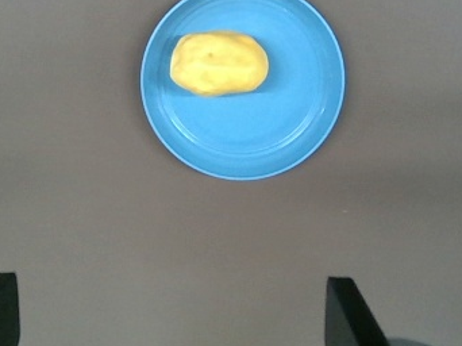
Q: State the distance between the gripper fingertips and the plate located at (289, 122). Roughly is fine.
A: Approximately 39 cm.
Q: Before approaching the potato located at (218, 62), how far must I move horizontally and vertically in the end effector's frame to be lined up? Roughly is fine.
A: You'd move 2 cm right and 5 cm up.
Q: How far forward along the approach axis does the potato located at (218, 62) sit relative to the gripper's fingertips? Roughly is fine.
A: Roughly 32 cm ahead of the tips.
